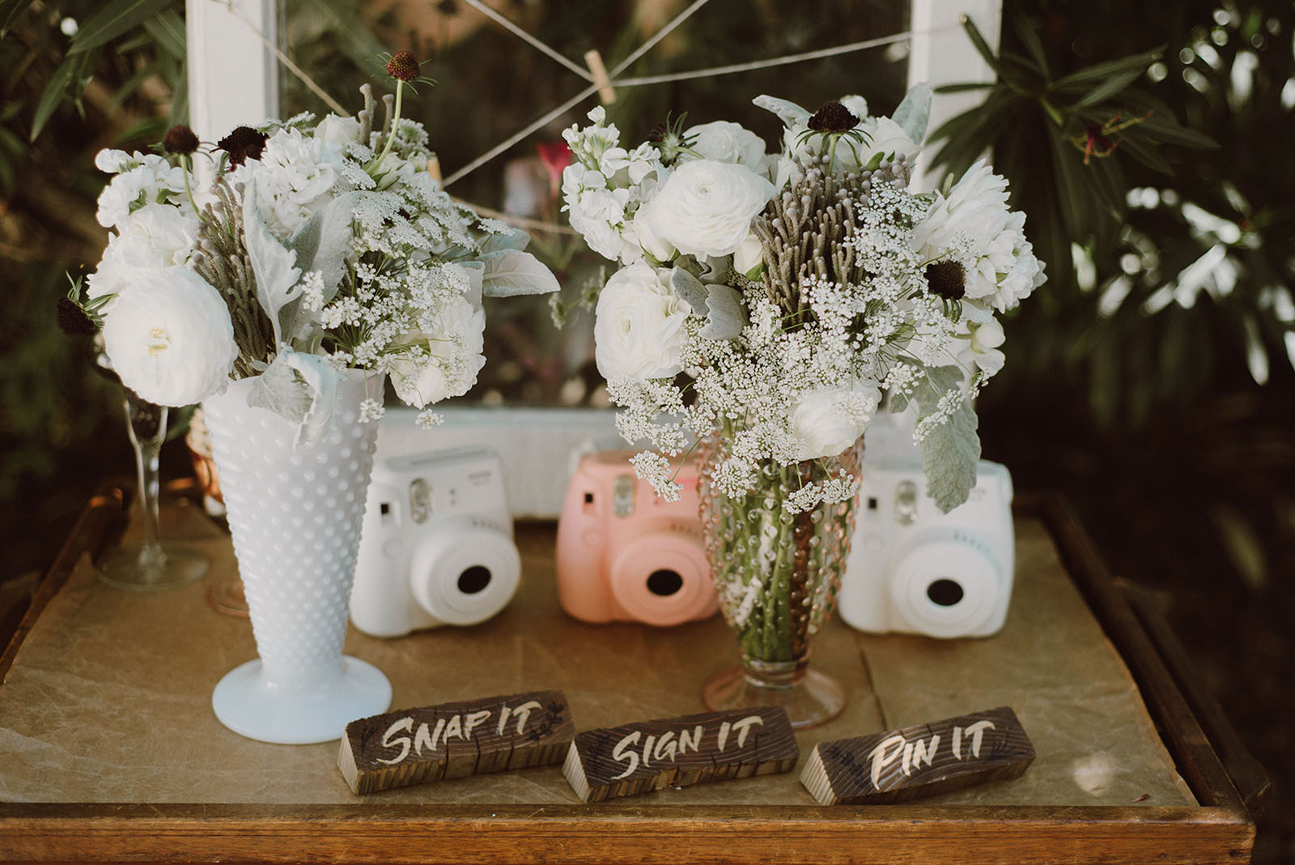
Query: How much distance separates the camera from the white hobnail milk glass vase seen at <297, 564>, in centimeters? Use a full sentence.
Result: The estimated depth of the white hobnail milk glass vase seen at <297, 564> from the camera is 97.8 centimeters.
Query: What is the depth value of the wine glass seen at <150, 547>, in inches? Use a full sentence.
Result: The distance from the camera to the wine glass seen at <150, 547> is 46.7 inches.
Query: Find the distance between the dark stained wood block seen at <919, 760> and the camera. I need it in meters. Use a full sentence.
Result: Looking through the camera, the dark stained wood block seen at <919, 760> is about 0.947 meters away.
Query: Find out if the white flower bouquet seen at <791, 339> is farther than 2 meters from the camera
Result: no
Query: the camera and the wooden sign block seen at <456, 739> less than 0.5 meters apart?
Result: no
